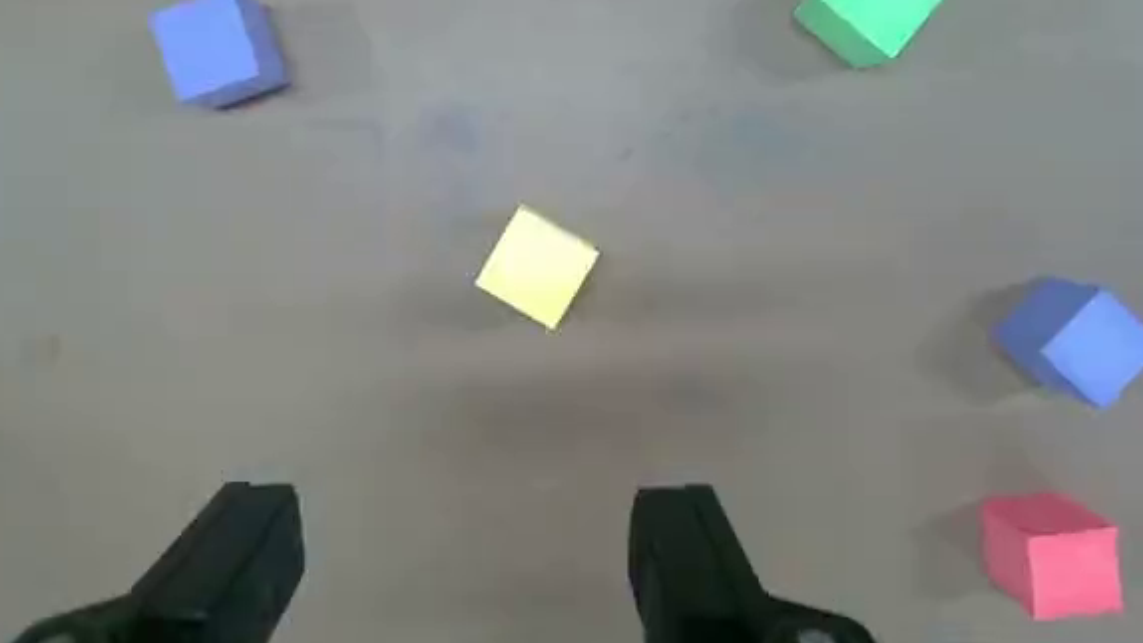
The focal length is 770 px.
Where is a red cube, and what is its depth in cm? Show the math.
Pixel: (1052, 550)
Edge pixels: (1047, 495), (1055, 618)
Size in pixels = sqrt((1055 - 1047)^2 + (618 - 495)^2) = 123 px
True size ≈ 8.7 cm
Depth = focal length * true size / size in pixels = 770 * 8.7 / 123 = 54.5 cm
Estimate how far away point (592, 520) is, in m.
0.600
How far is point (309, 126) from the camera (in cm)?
57.1
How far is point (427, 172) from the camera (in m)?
0.572
